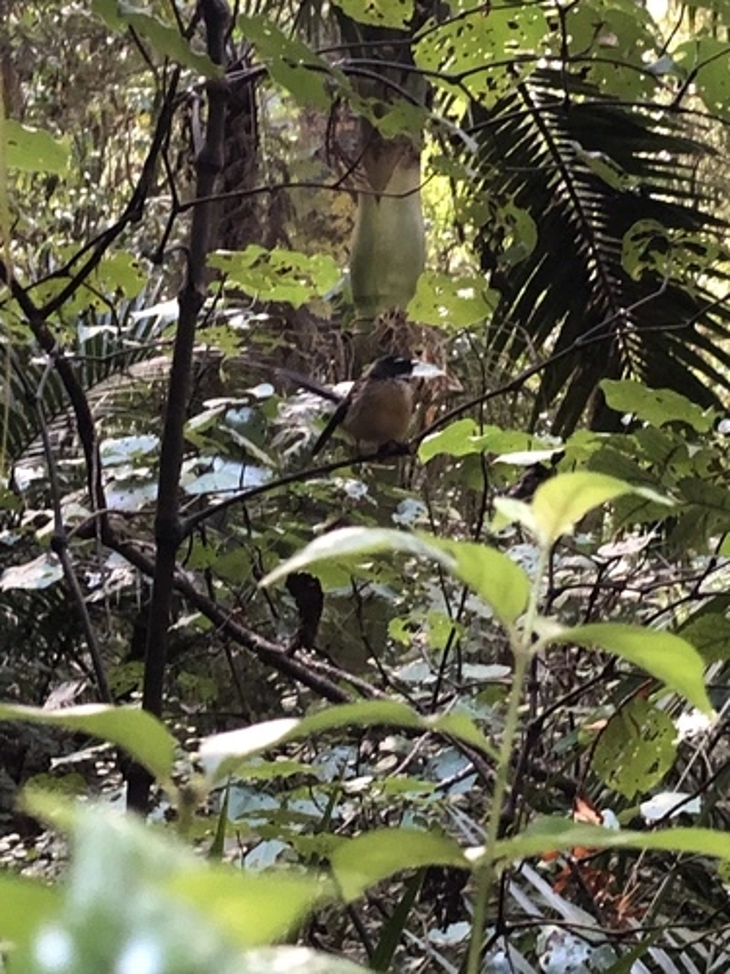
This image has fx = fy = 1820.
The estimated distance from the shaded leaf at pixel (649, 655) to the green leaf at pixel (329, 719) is 5.0 inches.
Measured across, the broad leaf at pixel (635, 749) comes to 2.8 inches.
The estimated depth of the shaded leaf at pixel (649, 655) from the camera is 27.6 inches.
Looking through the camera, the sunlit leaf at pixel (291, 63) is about 48.9 inches away.
